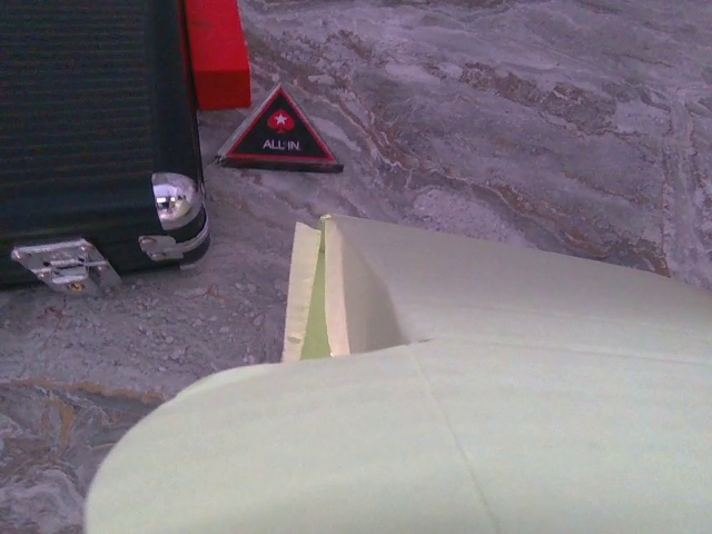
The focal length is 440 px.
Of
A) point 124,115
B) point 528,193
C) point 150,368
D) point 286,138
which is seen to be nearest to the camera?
point 124,115

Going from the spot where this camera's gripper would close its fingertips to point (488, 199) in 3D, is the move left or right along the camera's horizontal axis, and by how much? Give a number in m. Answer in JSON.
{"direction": "right", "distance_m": 0.076}

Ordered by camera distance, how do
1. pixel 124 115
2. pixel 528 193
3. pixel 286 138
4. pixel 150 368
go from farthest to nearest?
pixel 528 193 > pixel 286 138 > pixel 150 368 > pixel 124 115

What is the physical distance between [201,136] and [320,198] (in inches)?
2.98

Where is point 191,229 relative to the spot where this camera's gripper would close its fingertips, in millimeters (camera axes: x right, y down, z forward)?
(-68, -50, 79)

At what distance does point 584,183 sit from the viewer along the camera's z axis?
286mm

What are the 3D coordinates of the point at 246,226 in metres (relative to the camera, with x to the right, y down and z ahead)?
(-0.060, -0.022, 0.228)

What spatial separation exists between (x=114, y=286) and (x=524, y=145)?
0.257m

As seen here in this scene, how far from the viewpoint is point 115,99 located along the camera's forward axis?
167mm

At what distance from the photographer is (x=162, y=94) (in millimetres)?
174

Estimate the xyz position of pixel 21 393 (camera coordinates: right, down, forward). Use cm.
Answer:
(-14.1, 5.2, 17.9)

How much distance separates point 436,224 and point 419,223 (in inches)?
0.40

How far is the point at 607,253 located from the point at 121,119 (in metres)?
0.268

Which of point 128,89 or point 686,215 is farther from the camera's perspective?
point 686,215

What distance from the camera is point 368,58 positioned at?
293 mm

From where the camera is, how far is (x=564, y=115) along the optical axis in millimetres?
308

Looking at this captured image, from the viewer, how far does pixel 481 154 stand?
0.279m

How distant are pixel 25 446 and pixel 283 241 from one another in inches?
5.44

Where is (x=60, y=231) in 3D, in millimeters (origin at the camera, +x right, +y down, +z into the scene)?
(-106, -13, 153)

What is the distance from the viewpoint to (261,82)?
0.268 meters

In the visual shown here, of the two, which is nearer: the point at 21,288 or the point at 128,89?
the point at 128,89

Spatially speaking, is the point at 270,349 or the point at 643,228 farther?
the point at 643,228

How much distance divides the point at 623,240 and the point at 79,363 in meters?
0.306

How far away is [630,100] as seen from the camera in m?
0.328

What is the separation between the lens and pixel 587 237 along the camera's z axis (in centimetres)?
26.9

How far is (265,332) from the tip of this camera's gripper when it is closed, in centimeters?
12.5

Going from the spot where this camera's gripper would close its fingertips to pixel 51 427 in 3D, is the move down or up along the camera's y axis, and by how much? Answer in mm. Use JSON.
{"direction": "down", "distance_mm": 31}
